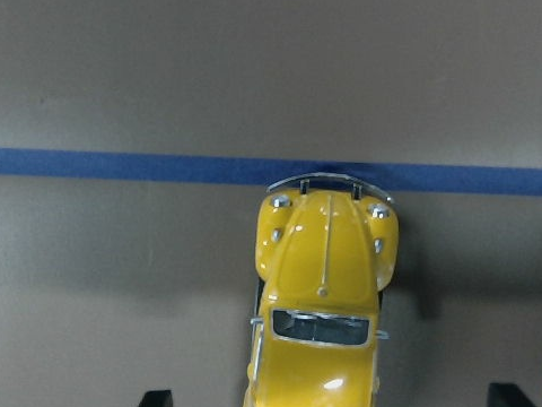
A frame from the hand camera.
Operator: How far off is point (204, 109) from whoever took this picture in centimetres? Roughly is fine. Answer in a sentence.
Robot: I'd estimate 19 cm.
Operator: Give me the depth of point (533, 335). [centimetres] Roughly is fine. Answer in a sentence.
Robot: It's about 19 cm away.
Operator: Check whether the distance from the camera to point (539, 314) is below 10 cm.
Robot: No.
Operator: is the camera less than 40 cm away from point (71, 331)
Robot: Yes.
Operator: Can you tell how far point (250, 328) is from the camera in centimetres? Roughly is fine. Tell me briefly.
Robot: Depth: 20 cm.
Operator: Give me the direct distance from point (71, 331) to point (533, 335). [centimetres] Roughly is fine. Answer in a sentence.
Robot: It comes to 18 cm.
